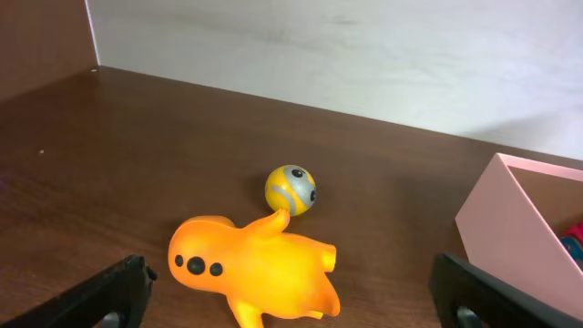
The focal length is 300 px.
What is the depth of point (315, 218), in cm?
34.5
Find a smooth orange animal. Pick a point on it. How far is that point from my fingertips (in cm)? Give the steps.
Where the fingertips would meet: pixel (290, 269), depth ≈ 9.5 cm
Smooth orange animal: pixel (255, 272), depth ≈ 21.3 cm
Ahead = object depth − fingertip depth = 21.3 − 9.5 = 11.8 cm
Right of the fingertips ≈ -2.6 cm
Down from the fingertips ≈ 4.4 cm
Total distance = √(ahead² + right² + down²) = √(11.8² + (-2.6)² + 4.4²) = 12.9 cm
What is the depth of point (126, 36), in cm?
60.9
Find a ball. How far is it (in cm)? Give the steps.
Position in the image: (291, 189)
Edge pixels: (265, 190), (315, 190)
Size in the image = 315 − 265 = 50 px
True size ≈ 5.4 cm
Distance = focal length × true size ÷ size in the image = 300 × 5.4 ÷ 50 = 32.4 cm
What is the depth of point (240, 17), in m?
0.55
